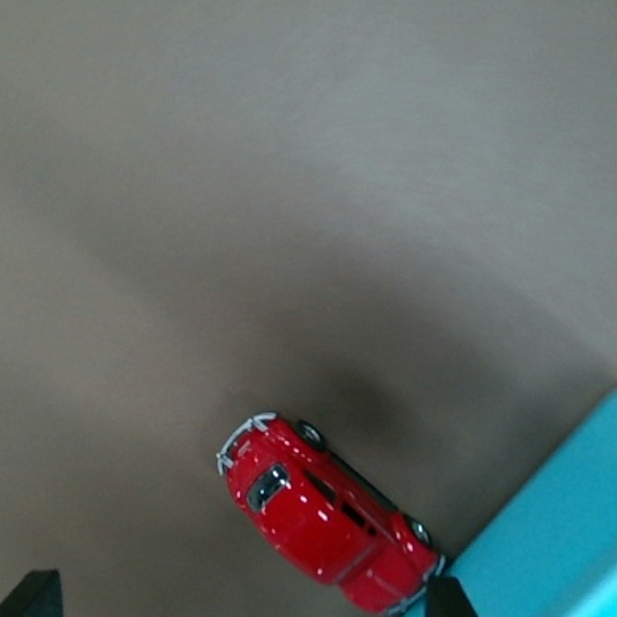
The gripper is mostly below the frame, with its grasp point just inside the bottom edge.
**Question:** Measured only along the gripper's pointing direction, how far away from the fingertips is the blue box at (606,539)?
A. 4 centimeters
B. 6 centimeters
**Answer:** A

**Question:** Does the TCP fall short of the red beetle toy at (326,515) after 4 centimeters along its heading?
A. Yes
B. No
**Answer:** A

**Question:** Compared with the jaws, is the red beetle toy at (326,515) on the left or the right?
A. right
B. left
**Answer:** A

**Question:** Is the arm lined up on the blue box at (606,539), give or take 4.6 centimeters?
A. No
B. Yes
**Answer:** A

